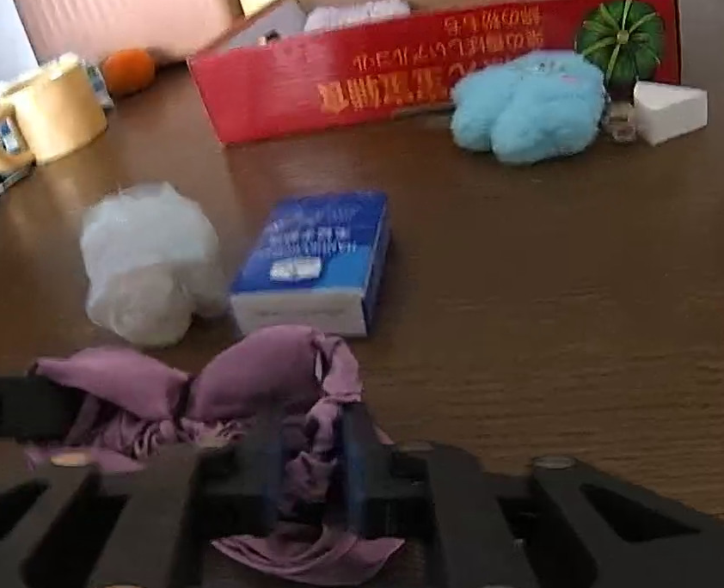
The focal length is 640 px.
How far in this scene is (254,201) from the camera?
366mm

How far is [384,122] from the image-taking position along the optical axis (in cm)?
41.7

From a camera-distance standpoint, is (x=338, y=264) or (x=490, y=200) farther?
(x=490, y=200)

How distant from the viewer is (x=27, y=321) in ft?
1.033

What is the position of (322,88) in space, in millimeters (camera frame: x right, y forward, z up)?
(-25, 406, 135)

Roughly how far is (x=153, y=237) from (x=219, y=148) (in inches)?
8.98

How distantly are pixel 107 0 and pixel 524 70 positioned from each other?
0.594 metres

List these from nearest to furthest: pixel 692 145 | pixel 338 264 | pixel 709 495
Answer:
pixel 709 495
pixel 338 264
pixel 692 145

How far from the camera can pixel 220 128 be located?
443 millimetres

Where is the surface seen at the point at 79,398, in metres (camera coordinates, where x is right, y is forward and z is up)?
(-0.080, 0.169, -0.031)

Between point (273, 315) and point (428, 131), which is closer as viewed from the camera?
point (273, 315)

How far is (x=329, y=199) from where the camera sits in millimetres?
284

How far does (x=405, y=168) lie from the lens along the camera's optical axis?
0.352 m

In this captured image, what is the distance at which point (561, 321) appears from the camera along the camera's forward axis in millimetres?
225

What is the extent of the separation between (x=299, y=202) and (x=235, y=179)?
0.128m

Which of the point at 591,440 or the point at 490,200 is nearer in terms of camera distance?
the point at 591,440

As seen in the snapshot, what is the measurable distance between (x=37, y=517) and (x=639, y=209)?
266 millimetres

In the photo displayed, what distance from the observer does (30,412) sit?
15.3 cm

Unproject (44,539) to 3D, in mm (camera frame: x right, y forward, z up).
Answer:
(-39, 69, -32)

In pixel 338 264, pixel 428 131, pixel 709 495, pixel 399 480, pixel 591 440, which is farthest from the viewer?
pixel 428 131

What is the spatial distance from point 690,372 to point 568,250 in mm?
84

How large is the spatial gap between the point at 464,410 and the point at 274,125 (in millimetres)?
294

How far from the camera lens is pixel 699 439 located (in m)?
0.167
